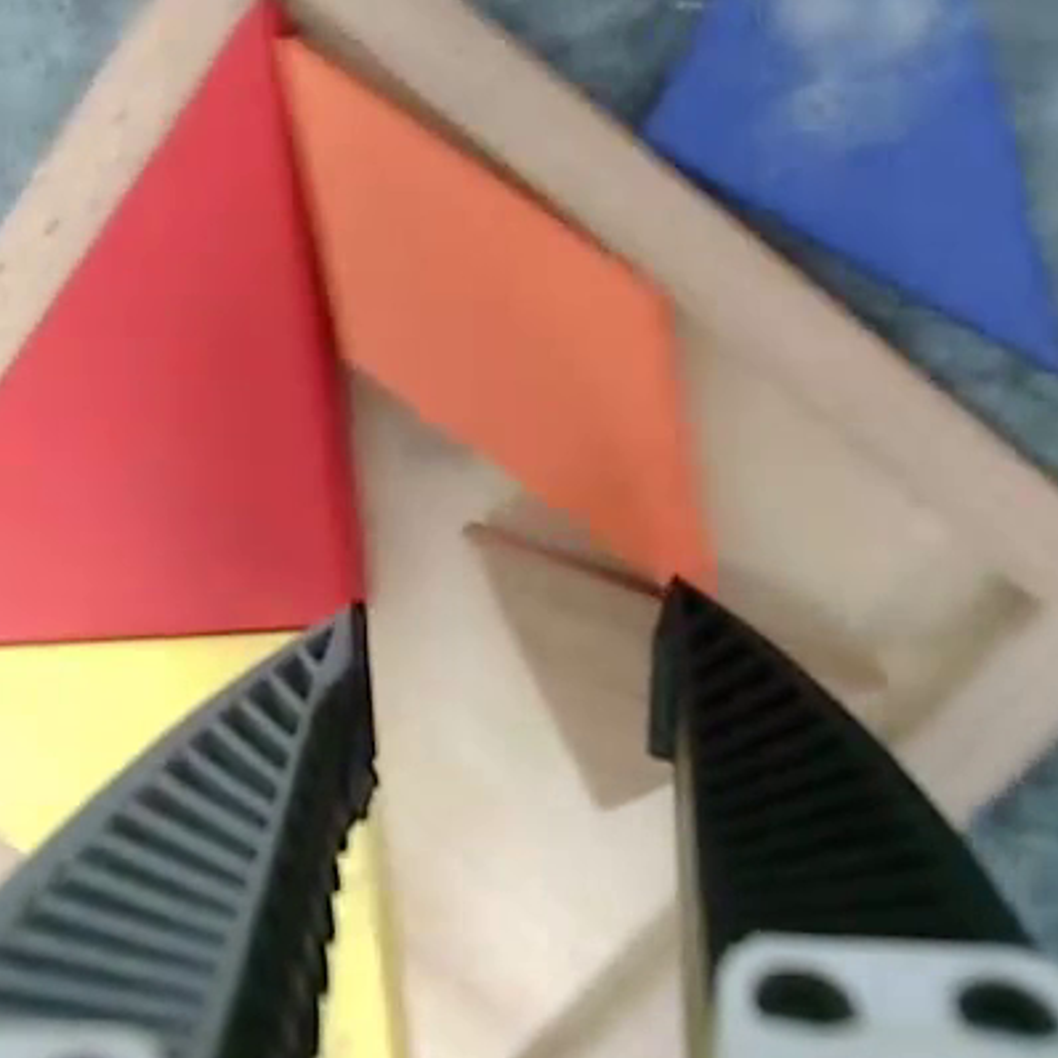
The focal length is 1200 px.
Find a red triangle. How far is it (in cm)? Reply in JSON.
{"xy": [160, 429], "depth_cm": 13.5}
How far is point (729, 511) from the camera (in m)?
0.13
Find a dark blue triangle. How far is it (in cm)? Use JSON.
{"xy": [878, 134], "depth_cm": 11.5}
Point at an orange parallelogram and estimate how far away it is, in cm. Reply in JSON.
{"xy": [506, 304], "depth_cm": 12.6}
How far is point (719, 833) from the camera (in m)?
0.09
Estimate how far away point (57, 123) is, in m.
0.14
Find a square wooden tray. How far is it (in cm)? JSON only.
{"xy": [30, 264], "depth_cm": 13.5}
